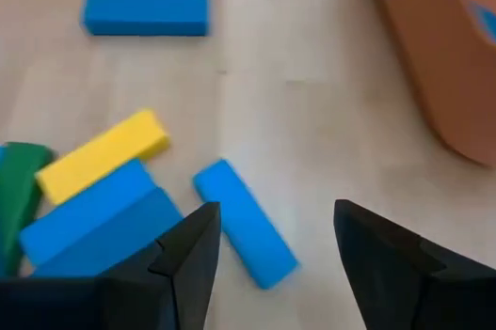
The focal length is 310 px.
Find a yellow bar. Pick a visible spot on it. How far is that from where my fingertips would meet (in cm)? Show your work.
Where the fingertips would meet: pixel (276, 214), depth ≈ 10.9 cm
Yellow bar: pixel (103, 153), depth ≈ 18.1 cm
Ahead = object depth - fingertip depth = 18.1 - 10.9 = 7.2 cm
Right of the fingertips ≈ -9.6 cm
Down from the fingertips ≈ -2.4 cm
Straight-line distance = sqrt(ahead^2 + right^2 + down^2) = sqrt(7.2^2 + (-9.6)^2 + (-2.4)^2) = 12.2 cm
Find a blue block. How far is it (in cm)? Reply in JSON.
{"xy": [245, 223], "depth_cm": 17.2}
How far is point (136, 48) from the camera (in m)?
0.226
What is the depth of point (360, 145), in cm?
20.9
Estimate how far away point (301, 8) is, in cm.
24.8
